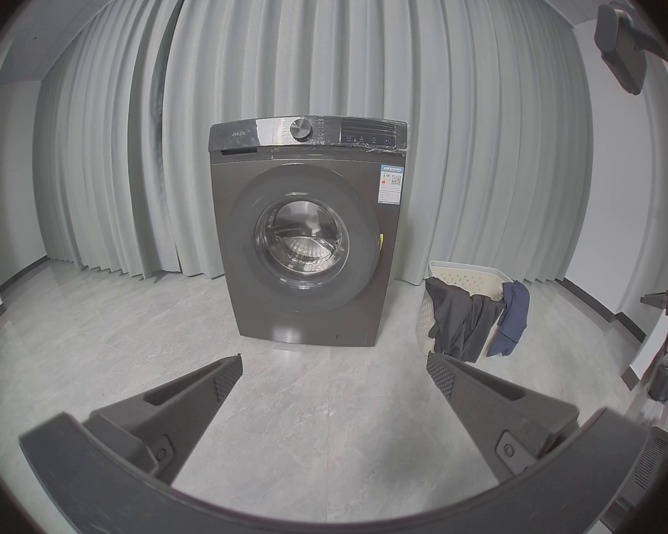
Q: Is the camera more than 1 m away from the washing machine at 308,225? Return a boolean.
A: false
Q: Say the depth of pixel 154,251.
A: ~112.1 cm
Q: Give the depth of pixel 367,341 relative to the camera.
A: ~78.8 cm
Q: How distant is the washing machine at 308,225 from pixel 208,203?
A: ~85.9 cm
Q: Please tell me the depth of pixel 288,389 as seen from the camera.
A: ~62.4 cm
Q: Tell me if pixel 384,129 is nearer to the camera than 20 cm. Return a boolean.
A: false
